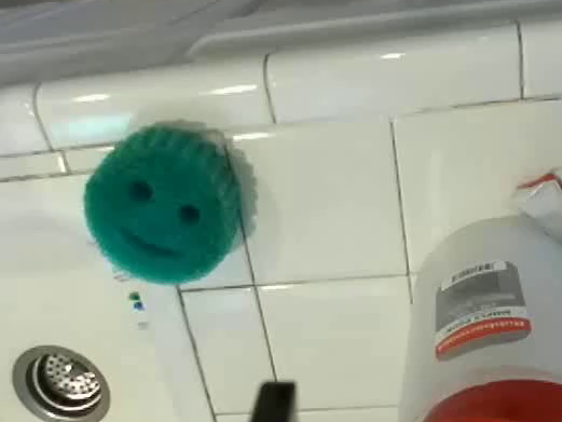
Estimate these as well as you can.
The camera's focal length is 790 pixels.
The green scrubber has a width of 107 mm.
Seen from the camera, the green scrubber lies at a depth of 499 mm.
